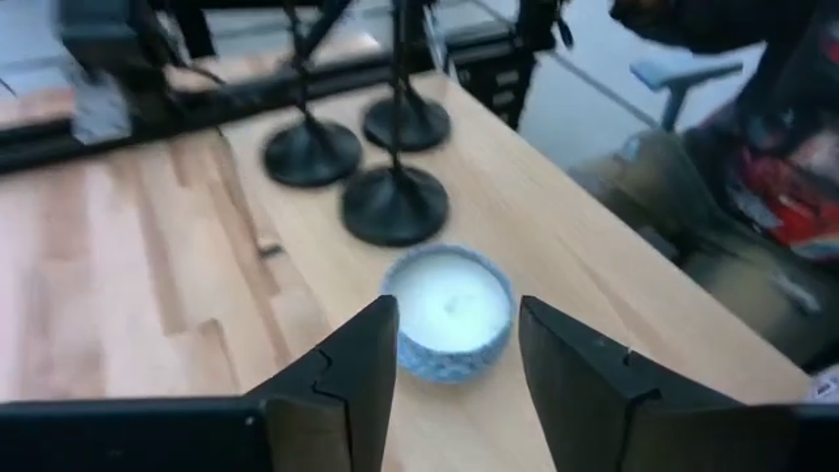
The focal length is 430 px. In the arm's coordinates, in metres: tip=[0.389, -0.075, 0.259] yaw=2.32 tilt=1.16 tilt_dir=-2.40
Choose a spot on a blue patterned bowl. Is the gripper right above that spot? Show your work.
Blue patterned bowl: pixel (447, 366)
Spot straight below the gripper: (443, 457)
Offset right in the picture ≈ 0.001 m
Offset up in the picture ≈ 0.026 m
Picture right, in the arm's axes = (cos(yaw), sin(yaw)) = (cos(2.32), sin(2.32)) = (-0.681, 0.732)
Picture up, in the arm's axes = (-sin(yaw), cos(yaw)) = (-0.732, -0.681)
Move = offset right · picture right + offset up · picture up = 0.001 · (-0.681, 0.732) + 0.026 · (-0.732, -0.681) = (-0.020, -0.017) m
Goal = tip + move = (0.389, -0.075) + (-0.020, -0.017) = (0.369, -0.092) m
Distance to move = √((-0.020)² + (-0.017)²) = 0.026 m
Lined up (within 0.02 m)? 0.026 ≥ 0.02, so no
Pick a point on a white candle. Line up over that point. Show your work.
White candle: pixel (450, 294)
Spot straight below the gripper: (443, 457)
Offset right in the picture ≈ 0.004 m
Offset up in the picture ≈ 0.058 m
Picture right, in the arm's axes = (cos(yaw), sin(yaw)) = (cos(2.32), sin(2.32)) = (-0.681, 0.732)
Picture up, in the arm's axes = (-sin(yaw), cos(yaw)) = (-0.732, -0.681)
Move = offset right · picture right + offset up · picture up = 0.004 · (-0.681, 0.732) + 0.058 · (-0.732, -0.681) = (-0.045, -0.037) m
Goal = tip + move = (0.389, -0.075) + (-0.045, -0.037) = (0.344, -0.112) m
Distance to move = √((-0.045)² + (-0.037)²) = 0.058 m
Already lined up (within 0.02 m)? 0.058 ≥ 0.02, so no
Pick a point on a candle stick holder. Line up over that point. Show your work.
Candle stick holder: pixel (312, 151)
Spot straight below the gripper: (443, 457)
Offset right in the picture ≈ -0.083 m
Offset up in the picture ≈ 0.177 m
Picture right, in the arm's axes = (cos(yaw), sin(yaw)) = (cos(2.32), sin(2.32)) = (-0.681, 0.732)
Picture up, in the arm's axes = (-sin(yaw), cos(yaw)) = (-0.732, -0.681)
Move = offset right · picture right + offset up · picture up = -0.083 · (-0.681, 0.732) + 0.177 · (-0.732, -0.681) = (-0.073, -0.181) m
Goal = tip + move = (0.389, -0.075) + (-0.073, -0.181) = (0.316, -0.256) m
Distance to move = √((-0.073)² + (-0.181)²) = 0.195 m
Already lined up (within 0.02 m)? 0.195 ≥ 0.02, so no
